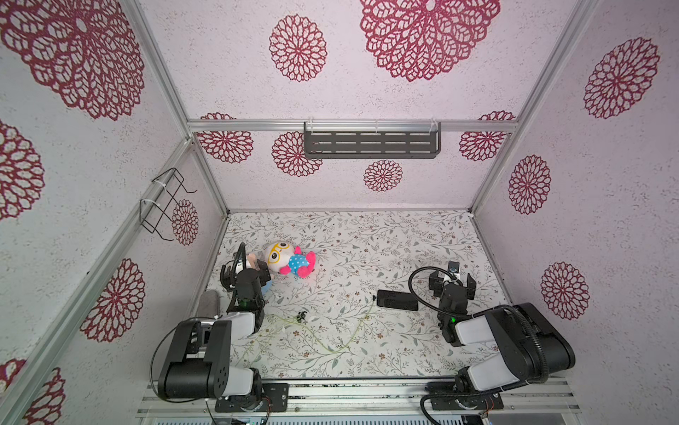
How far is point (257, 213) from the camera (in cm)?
123.2
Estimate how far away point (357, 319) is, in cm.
90.7
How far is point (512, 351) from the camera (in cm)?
47.8
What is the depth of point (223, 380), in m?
0.459
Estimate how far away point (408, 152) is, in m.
0.960
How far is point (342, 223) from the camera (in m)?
1.191
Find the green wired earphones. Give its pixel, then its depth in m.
(301, 317), 0.900 m
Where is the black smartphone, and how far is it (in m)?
(384, 296), 0.958 m
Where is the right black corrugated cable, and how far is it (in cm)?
(526, 318), 51.0 cm
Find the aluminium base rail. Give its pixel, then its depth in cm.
(528, 396), 76.9 cm
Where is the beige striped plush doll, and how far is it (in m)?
(253, 259), 0.994 m
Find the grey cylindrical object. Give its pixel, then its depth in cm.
(208, 306), 89.9 cm
